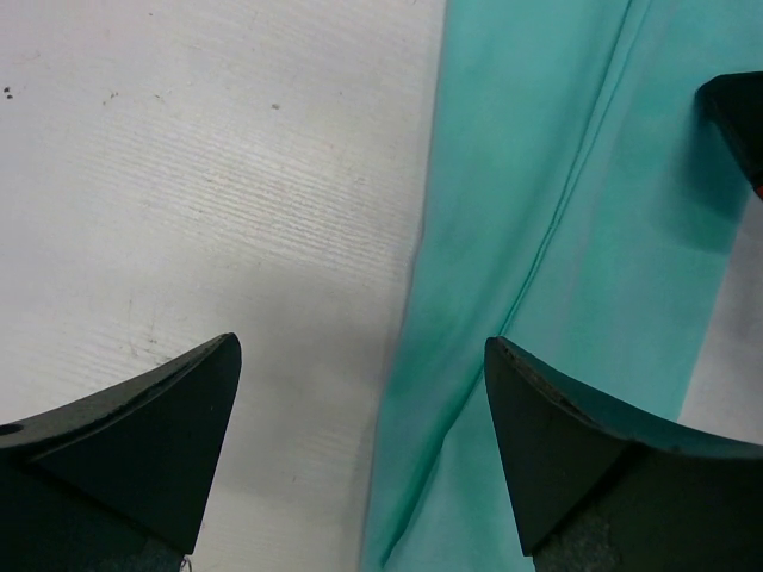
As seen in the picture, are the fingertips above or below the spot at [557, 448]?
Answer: In the picture, the fingertips are above the spot at [557, 448].
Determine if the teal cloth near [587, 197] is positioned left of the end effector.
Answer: no
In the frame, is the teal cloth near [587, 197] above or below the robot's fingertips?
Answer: In the frame, the teal cloth near [587, 197] is above the robot's fingertips.
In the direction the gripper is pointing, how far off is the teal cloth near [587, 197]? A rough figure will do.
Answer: The teal cloth near [587, 197]: 12 centimetres.
